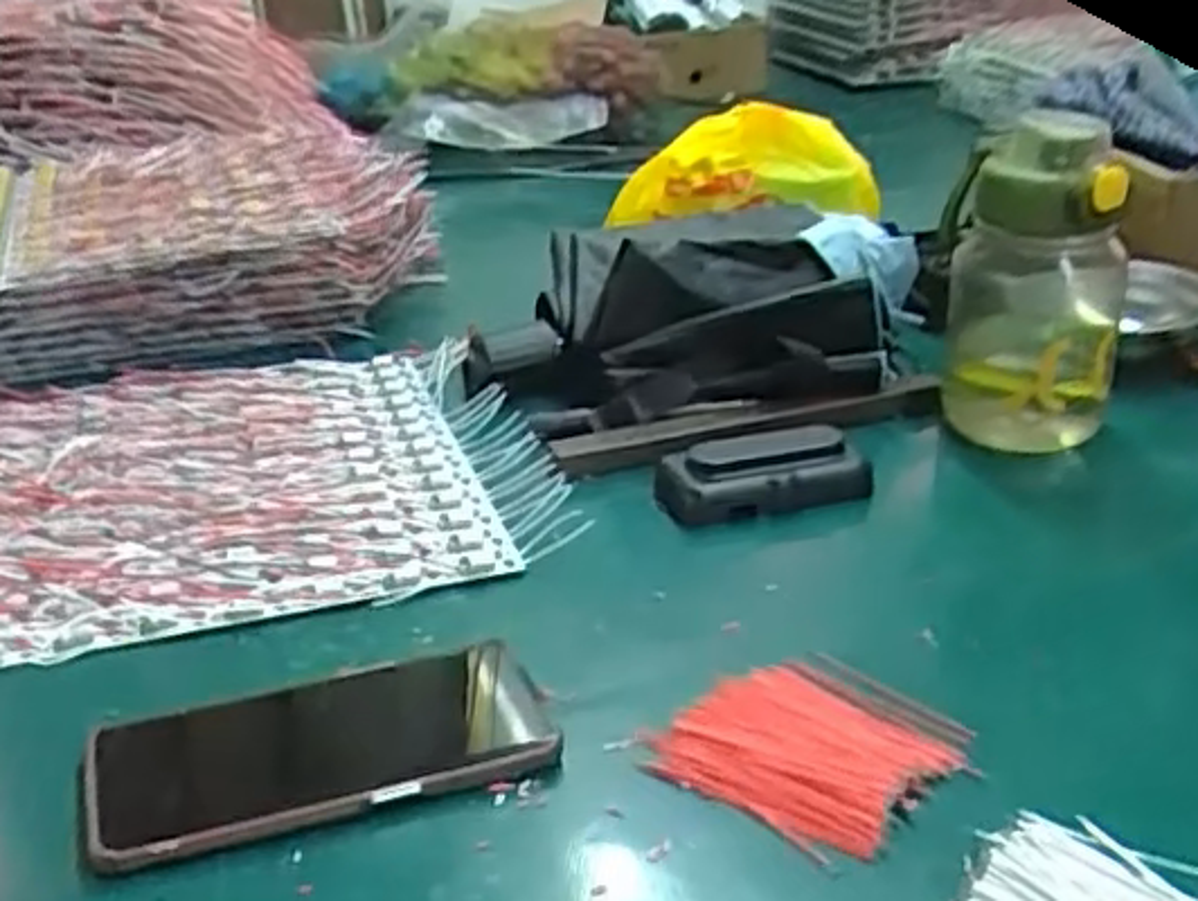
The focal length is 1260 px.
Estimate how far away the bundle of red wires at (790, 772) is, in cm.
46.2
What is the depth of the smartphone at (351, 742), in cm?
46.7
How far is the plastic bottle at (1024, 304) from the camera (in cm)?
66.7
